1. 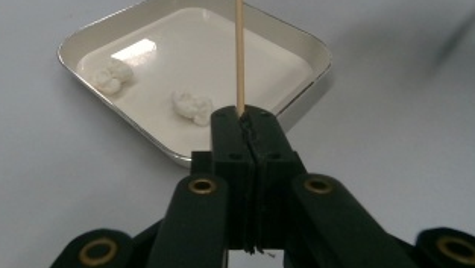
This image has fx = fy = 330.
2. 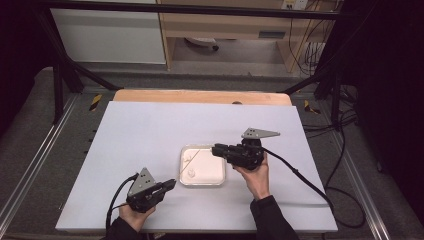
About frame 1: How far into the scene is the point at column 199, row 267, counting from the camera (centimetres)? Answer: Around 4.8 centimetres
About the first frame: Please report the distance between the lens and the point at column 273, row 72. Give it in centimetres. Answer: Around 24.1 centimetres
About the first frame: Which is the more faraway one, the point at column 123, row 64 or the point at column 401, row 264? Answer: The point at column 123, row 64
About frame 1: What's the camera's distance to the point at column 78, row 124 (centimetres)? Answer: Around 18.8 centimetres
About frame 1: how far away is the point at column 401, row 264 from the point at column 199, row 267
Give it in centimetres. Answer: Around 2.9 centimetres
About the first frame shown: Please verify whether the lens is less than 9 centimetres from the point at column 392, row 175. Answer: No
